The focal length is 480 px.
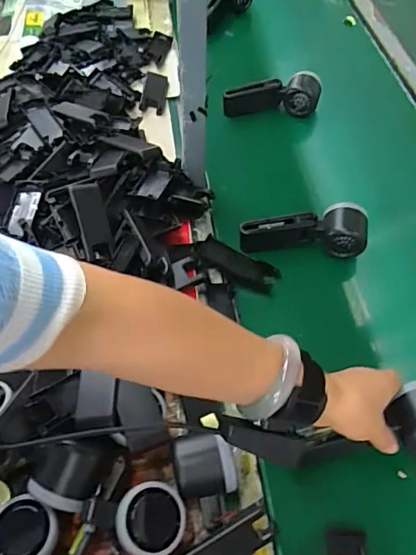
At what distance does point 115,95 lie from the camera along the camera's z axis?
79.0cm

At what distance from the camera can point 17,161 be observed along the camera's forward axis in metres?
0.677

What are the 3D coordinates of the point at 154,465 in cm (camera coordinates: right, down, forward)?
(-5.5, 19.1, 49.3)

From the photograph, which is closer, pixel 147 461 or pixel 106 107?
pixel 147 461

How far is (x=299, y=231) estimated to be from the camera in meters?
0.631

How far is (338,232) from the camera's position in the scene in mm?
615

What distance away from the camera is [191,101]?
0.572m

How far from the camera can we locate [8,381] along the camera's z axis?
481 millimetres

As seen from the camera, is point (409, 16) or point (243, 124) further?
point (409, 16)

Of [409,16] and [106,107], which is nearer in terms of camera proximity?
[106,107]

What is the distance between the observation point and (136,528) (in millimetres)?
405

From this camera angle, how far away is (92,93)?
78.6cm

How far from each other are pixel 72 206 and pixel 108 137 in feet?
0.512

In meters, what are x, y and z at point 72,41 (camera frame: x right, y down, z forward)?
(-0.254, -0.442, 0.891)

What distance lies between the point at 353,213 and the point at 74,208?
35.0 centimetres

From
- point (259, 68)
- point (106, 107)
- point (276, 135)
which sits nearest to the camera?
point (106, 107)

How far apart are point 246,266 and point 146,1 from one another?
0.721 metres

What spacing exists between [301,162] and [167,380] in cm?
64.6

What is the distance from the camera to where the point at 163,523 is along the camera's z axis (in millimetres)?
411

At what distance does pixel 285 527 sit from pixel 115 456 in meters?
0.294

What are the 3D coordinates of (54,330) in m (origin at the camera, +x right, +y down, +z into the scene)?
(-0.088, 0.030, 0.274)

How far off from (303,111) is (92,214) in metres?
0.423

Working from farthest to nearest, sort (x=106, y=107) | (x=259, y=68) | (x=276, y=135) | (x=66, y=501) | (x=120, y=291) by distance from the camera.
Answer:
1. (x=259, y=68)
2. (x=276, y=135)
3. (x=106, y=107)
4. (x=66, y=501)
5. (x=120, y=291)
